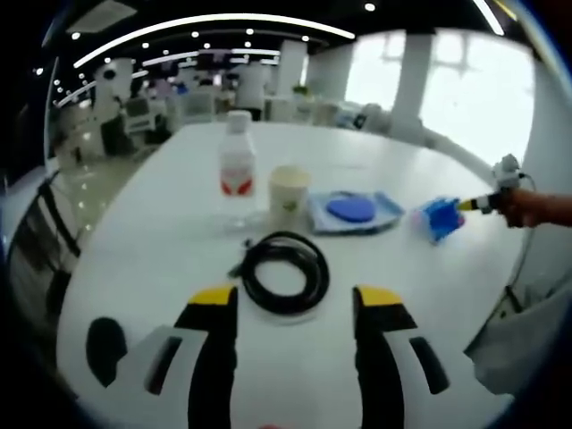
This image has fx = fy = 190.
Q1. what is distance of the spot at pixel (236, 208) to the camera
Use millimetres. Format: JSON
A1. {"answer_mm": 277}

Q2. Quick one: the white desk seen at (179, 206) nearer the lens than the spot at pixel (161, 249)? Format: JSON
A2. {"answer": false}

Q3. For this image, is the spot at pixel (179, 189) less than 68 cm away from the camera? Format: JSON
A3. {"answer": true}

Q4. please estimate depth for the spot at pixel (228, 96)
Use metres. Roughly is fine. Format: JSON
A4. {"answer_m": 2.36}

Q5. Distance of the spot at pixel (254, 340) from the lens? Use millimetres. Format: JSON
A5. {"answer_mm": 162}

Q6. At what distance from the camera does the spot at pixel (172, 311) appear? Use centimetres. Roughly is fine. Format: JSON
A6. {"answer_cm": 16}

